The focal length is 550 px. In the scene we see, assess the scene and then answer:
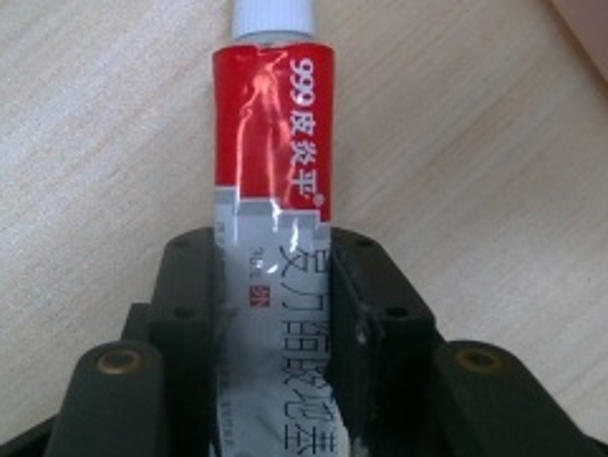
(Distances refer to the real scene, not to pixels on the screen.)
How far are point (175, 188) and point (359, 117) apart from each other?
0.040 metres

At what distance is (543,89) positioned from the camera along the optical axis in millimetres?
124

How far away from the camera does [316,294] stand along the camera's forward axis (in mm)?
89

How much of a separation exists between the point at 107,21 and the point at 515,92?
0.277 feet

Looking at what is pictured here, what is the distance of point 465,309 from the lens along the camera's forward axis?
12.3 centimetres

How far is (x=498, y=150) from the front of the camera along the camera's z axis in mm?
122

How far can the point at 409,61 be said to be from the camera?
116mm

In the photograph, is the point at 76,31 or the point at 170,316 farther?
the point at 76,31

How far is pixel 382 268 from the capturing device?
0.087 m

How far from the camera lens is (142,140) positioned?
0.103 m

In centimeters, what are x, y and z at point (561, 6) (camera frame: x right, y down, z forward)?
(5.0, -4.4, 11.9)

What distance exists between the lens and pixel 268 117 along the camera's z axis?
8.3 centimetres

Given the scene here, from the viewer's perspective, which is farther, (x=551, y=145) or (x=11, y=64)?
(x=551, y=145)

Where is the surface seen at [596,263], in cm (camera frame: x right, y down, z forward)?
(6.3, 0.8, 13.0)

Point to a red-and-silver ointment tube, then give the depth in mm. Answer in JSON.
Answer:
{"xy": [276, 190], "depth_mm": 85}

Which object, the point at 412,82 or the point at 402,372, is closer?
the point at 402,372

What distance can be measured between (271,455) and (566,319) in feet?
0.250

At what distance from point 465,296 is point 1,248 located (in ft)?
0.315
